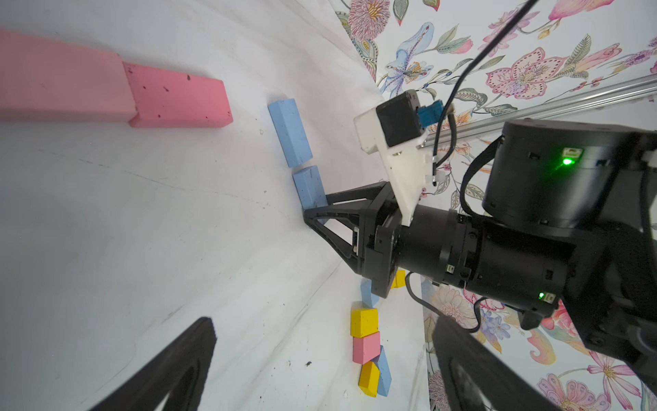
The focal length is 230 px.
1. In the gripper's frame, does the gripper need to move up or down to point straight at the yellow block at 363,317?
Down
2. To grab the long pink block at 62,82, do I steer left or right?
Left
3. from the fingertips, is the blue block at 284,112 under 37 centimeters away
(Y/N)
Y
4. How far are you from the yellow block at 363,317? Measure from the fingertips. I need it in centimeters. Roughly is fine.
24 centimeters
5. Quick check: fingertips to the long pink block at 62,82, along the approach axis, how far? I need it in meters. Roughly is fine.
0.05 meters
